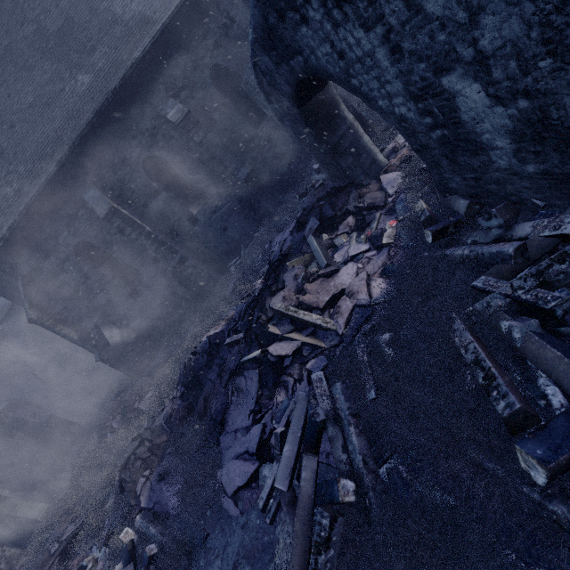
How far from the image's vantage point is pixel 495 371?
7.67ft

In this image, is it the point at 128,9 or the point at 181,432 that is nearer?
the point at 181,432

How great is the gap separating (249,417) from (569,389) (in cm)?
432

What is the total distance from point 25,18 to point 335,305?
16463 mm

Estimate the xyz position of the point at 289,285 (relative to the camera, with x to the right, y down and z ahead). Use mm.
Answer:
(107, 10, 6227)

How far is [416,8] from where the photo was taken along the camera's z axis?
7.63ft

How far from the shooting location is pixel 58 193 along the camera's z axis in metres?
10.6

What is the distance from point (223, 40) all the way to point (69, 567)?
1671 centimetres

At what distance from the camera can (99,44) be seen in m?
10.3

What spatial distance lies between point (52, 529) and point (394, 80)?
1495cm

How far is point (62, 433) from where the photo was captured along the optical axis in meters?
14.7

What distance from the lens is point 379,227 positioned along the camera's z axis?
5793mm

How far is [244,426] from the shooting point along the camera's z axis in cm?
505

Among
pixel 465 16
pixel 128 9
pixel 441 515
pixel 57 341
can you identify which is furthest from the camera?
pixel 57 341

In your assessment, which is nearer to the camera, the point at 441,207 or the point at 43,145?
the point at 441,207

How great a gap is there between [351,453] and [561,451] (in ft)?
6.16

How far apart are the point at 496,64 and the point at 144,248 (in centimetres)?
1233

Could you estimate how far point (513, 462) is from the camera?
2.13m

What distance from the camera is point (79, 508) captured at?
8.51m

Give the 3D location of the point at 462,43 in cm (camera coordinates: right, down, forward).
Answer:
(142, -194, 228)

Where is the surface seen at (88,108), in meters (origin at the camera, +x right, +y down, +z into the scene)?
(-6.94, -6.25, 10.07)

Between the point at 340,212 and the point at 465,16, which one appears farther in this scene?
the point at 340,212

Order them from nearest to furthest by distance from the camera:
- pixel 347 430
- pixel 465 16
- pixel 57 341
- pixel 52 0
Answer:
pixel 465 16 < pixel 347 430 < pixel 52 0 < pixel 57 341
